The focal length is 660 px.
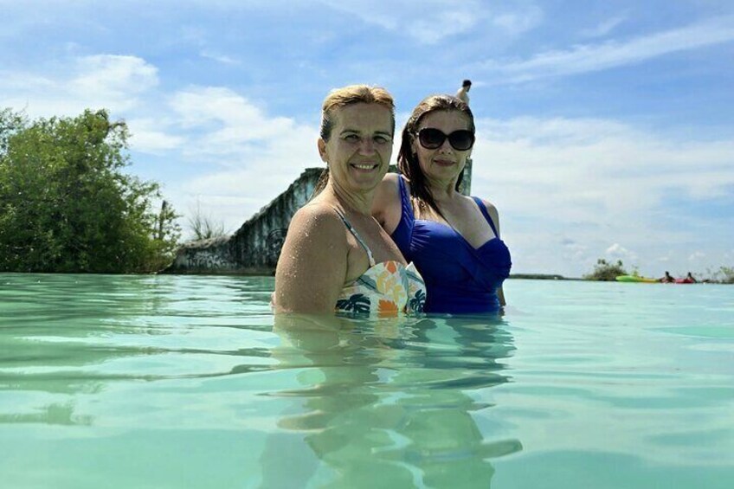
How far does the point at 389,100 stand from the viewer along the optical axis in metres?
3.29

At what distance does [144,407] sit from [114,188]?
19970mm

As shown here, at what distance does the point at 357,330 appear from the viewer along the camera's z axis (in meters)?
3.02

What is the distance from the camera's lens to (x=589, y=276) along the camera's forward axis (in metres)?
25.1

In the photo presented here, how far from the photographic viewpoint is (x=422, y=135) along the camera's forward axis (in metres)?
4.07

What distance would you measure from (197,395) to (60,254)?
18306 mm

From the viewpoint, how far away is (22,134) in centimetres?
2005

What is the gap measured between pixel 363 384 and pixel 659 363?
1.40m

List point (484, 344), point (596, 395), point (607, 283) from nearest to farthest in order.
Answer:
point (596, 395) < point (484, 344) < point (607, 283)

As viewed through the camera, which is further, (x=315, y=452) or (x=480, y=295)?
(x=480, y=295)

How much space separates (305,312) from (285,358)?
581 mm

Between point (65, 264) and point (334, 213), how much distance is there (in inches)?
694

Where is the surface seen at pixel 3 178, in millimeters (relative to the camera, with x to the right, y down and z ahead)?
(-10319, -1869, 18828)

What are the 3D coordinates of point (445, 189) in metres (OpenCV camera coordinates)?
(0.51, -0.35, 4.28)

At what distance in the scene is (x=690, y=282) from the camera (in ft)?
71.7

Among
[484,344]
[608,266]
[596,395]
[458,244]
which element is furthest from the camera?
[608,266]

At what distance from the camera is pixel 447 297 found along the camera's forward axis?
4078 mm

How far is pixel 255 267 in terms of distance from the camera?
17172 mm

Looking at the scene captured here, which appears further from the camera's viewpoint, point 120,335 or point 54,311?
point 54,311

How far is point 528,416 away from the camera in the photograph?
1.67 meters

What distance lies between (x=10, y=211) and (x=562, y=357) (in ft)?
63.2

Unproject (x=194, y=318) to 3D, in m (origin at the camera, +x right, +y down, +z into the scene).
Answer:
(-1.07, 0.46, 4.12)

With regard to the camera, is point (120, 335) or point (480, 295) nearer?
point (120, 335)
